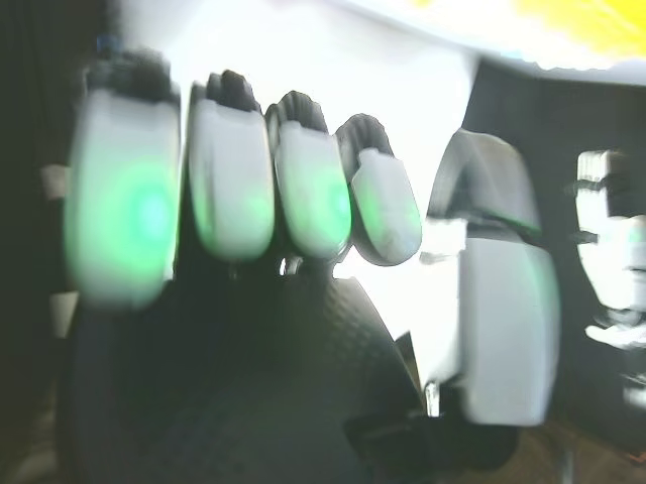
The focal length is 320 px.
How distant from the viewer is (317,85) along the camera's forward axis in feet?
1.63

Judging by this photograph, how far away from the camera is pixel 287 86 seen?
47.9 centimetres

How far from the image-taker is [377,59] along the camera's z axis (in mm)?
529

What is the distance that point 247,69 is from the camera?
1.473ft

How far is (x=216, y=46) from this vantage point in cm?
42.3
